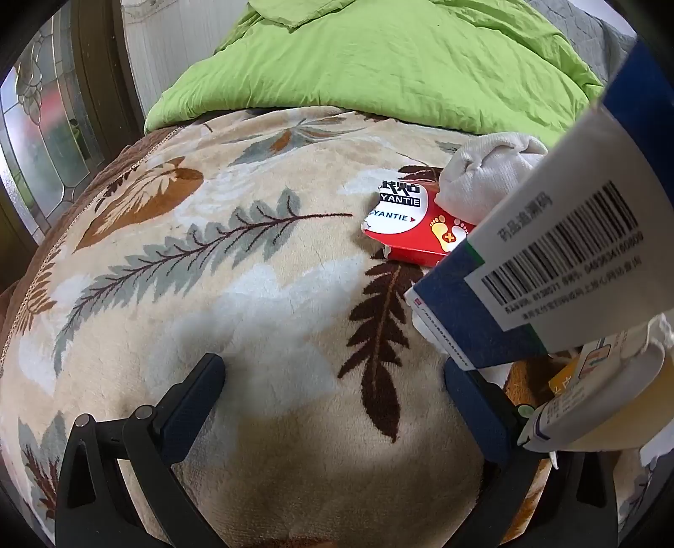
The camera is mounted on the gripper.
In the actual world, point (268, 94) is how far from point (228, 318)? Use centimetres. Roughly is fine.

approximately 36 centimetres

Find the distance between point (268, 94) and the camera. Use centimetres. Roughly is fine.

approximately 31 centimetres

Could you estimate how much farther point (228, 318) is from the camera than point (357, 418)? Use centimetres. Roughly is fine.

approximately 3 centimetres

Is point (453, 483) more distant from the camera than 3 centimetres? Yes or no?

yes

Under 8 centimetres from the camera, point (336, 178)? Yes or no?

no

